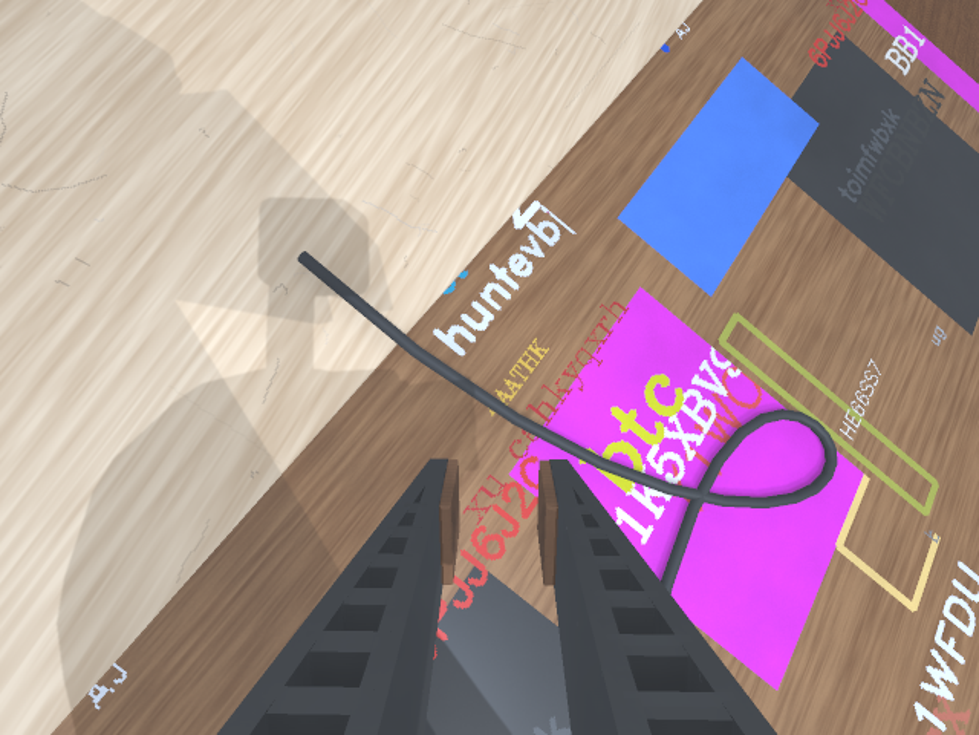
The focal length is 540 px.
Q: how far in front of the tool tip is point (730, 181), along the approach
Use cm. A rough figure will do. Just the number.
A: 19
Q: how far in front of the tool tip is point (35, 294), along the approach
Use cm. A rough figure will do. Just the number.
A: 7
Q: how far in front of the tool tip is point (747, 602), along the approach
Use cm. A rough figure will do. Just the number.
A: 7
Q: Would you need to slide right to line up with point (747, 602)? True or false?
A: True
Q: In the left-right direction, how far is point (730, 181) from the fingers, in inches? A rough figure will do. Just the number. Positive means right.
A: 5
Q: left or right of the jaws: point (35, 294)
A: left
